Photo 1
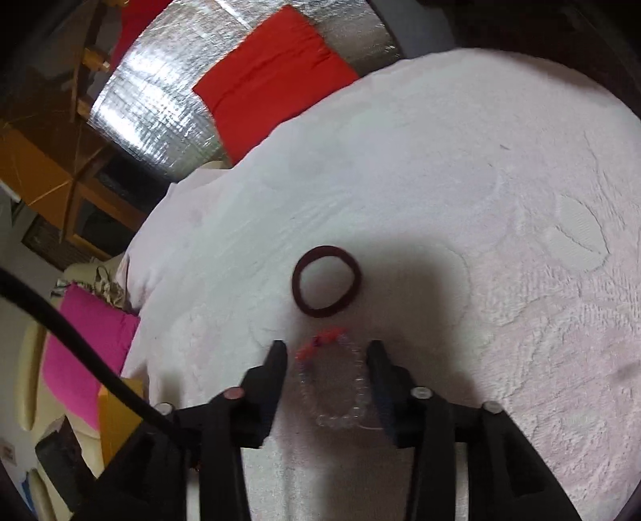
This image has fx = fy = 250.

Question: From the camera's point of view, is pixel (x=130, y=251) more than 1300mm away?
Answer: no

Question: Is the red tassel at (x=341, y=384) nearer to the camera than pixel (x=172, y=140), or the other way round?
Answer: the red tassel at (x=341, y=384)

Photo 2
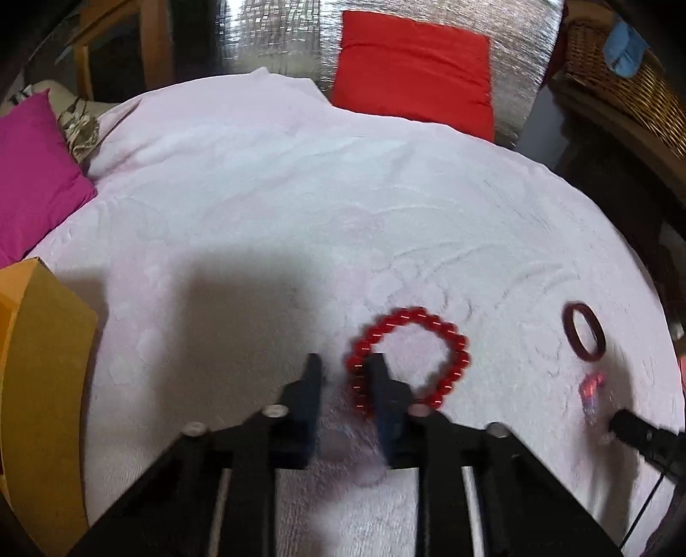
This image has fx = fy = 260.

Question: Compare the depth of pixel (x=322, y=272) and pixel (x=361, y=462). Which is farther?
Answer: pixel (x=322, y=272)

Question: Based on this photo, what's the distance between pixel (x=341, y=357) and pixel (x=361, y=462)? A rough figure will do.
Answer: 52mm

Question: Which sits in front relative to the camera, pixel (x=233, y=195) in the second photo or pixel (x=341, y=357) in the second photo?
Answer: pixel (x=341, y=357) in the second photo

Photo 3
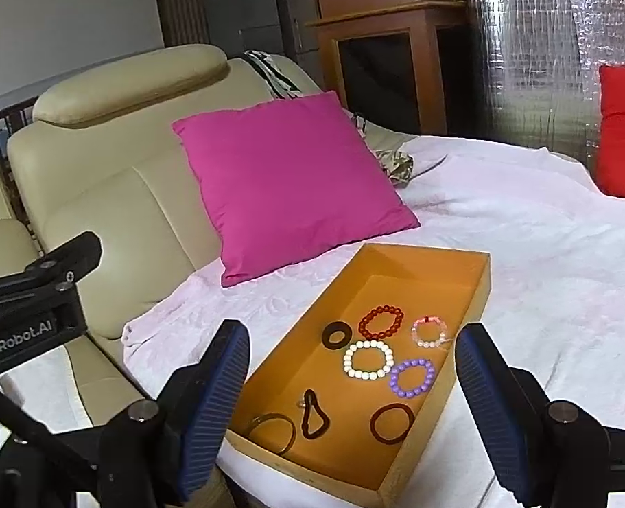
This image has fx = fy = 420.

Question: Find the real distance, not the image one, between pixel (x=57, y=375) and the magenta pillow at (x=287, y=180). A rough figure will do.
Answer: 544mm

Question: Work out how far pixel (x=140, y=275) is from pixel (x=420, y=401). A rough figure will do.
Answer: 551mm

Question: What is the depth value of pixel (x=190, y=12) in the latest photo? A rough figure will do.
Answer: 4006mm

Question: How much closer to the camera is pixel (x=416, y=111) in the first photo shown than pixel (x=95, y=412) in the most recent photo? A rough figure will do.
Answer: 317mm

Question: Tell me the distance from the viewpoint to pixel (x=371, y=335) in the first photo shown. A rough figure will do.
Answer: 135mm

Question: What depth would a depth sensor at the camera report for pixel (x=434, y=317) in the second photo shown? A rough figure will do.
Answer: 138mm

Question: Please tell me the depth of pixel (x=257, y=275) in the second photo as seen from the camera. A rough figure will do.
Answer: 150mm

